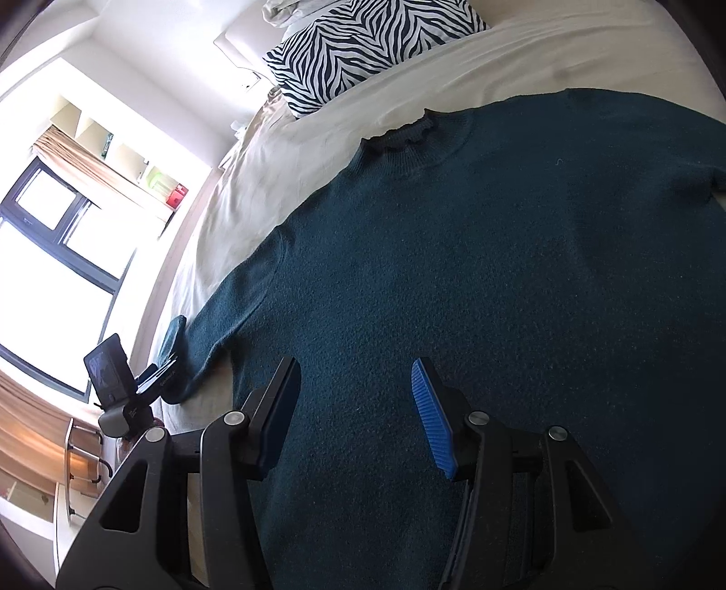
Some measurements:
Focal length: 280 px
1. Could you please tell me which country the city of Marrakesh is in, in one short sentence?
Marrakesh is in Morocco.
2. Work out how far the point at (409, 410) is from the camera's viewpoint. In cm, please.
16.3 centimetres
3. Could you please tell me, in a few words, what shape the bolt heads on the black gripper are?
Small and round
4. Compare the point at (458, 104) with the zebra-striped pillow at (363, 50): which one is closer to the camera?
the point at (458, 104)
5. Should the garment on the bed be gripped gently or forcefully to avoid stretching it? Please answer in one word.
Gently
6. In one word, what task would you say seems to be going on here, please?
Folding
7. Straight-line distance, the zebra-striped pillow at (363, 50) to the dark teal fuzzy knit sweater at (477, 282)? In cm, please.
68.6 centimetres
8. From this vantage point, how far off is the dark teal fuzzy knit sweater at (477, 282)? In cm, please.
17.2 centimetres
